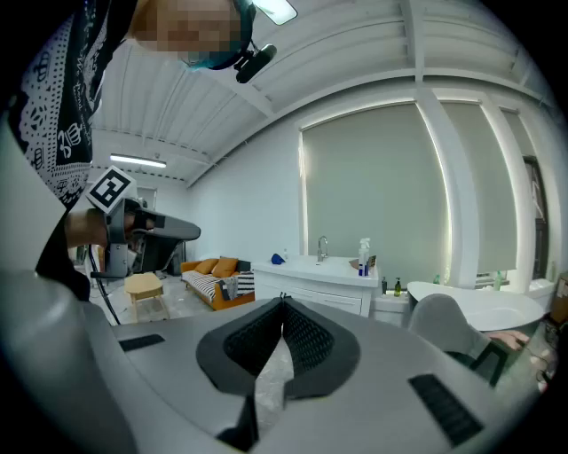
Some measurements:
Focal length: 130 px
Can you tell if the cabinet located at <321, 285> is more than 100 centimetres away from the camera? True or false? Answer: false
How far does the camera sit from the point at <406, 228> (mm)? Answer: That's 1034 millimetres.
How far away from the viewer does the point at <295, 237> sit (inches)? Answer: Approximately 60.6 inches.
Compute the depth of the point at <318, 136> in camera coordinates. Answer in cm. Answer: I'd say 154.0 centimetres.
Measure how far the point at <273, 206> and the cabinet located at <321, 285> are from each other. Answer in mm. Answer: Around 1199 millimetres, point to point.
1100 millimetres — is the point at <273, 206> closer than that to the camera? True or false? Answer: false
